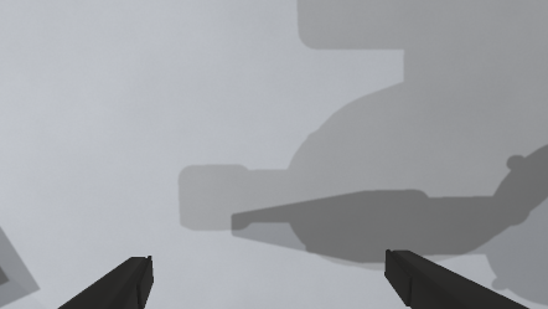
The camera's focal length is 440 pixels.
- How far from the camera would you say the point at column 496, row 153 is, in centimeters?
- The point at column 496, row 153 sits about 17.7 centimeters away.
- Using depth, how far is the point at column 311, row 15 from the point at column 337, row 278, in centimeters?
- Approximately 10.5 centimeters.
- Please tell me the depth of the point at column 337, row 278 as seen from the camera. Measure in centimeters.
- Looks like 18.5 centimeters.
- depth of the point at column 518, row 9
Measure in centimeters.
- Maybe 16.7 centimeters.
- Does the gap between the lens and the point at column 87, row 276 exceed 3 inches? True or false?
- True.
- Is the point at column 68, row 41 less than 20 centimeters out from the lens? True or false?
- True.
